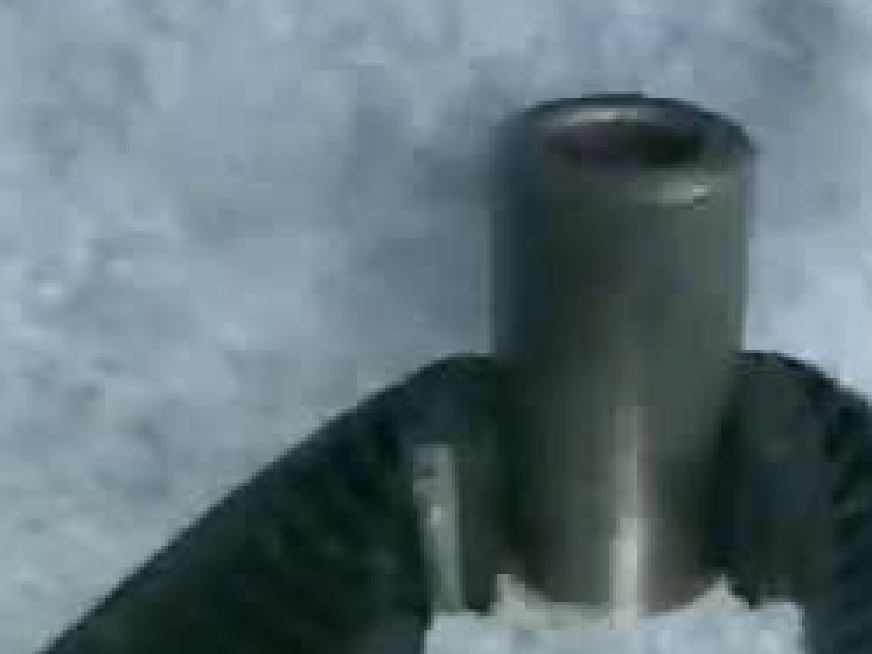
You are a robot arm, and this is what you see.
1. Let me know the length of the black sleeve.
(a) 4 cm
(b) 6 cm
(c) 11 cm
a
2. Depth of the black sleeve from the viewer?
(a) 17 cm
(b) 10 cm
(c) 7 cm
b
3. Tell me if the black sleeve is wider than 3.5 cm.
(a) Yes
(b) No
b
